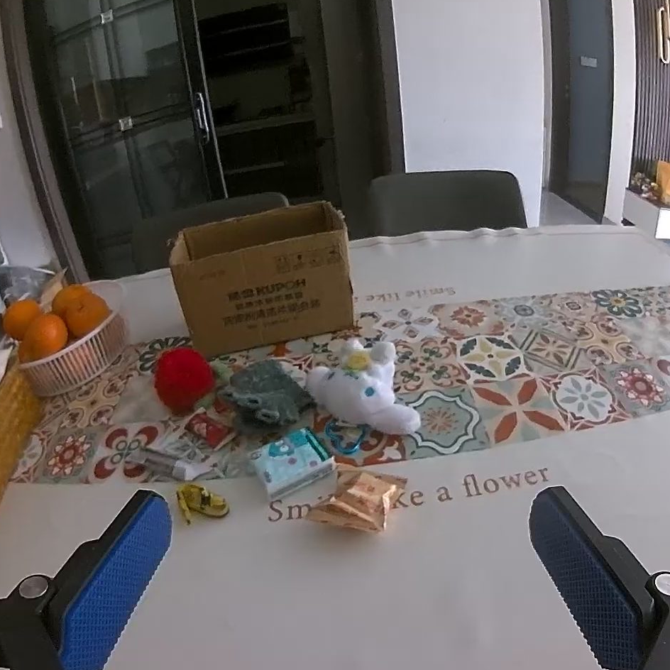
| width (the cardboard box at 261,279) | 8.9 inches |
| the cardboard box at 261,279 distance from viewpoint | 21.4 inches |
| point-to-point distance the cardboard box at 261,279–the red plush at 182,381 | 6.4 inches |
